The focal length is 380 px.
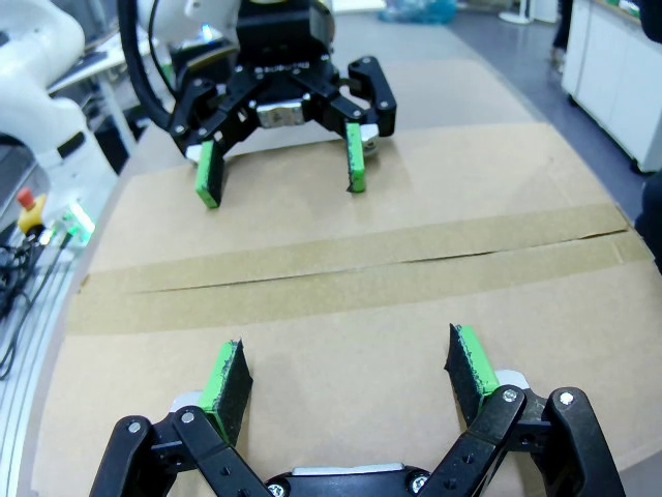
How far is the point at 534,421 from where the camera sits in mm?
85

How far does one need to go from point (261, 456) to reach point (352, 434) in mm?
34

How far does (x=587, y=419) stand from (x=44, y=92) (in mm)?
688

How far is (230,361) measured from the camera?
126 millimetres

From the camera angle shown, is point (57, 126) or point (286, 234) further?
point (57, 126)

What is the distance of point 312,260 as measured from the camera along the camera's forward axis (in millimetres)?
188

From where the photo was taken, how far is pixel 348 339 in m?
0.155

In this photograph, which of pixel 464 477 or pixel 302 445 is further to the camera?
pixel 302 445

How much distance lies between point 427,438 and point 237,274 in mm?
120

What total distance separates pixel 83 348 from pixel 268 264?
112 millimetres

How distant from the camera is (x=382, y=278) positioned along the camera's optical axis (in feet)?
0.568

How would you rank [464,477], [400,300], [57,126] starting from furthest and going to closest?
[57,126]
[400,300]
[464,477]

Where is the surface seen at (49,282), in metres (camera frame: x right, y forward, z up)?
(-0.509, 0.566, -0.041)

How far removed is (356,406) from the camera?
0.134 meters

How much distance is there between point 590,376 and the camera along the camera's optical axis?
124mm

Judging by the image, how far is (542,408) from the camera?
0.293 ft

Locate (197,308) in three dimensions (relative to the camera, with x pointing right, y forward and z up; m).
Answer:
(-0.063, 0.178, -0.024)

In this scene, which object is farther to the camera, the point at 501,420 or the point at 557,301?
the point at 557,301

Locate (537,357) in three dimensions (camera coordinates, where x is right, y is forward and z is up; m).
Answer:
(0.087, 0.135, -0.040)

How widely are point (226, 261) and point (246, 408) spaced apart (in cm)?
8.6

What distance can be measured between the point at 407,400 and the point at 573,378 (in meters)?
0.071

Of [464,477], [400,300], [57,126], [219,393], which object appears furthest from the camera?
[57,126]

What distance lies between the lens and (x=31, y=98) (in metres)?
0.406
